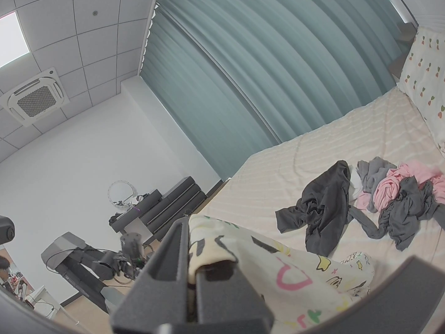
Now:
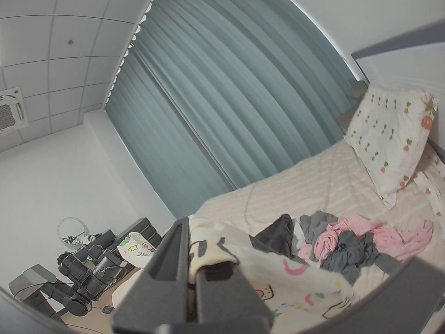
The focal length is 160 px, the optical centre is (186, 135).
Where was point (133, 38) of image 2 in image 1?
out of view
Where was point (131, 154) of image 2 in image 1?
[172, 116]
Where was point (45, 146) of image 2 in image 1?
[88, 118]
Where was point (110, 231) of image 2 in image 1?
[156, 191]
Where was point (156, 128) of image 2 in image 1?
[194, 86]
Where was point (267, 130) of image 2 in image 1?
[315, 77]
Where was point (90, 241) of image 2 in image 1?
[139, 201]
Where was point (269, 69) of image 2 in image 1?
[311, 9]
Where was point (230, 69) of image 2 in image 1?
[268, 12]
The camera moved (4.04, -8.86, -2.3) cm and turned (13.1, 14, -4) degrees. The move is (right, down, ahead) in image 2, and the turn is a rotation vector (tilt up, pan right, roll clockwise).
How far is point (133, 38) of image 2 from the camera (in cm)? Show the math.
In image 1: out of view, so can't triangulate
Depth by eye ≈ 215.0 cm
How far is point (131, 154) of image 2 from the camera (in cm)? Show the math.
In image 1: (172, 116)
Lens distortion: small
Corrected for the turn = (172, 116) rotated by (-13.1, -14, 4) degrees = (131, 150)
Shift in y = 150 − 154 = -4 px, too small to triangulate
Depth by eye ≈ 314.6 cm
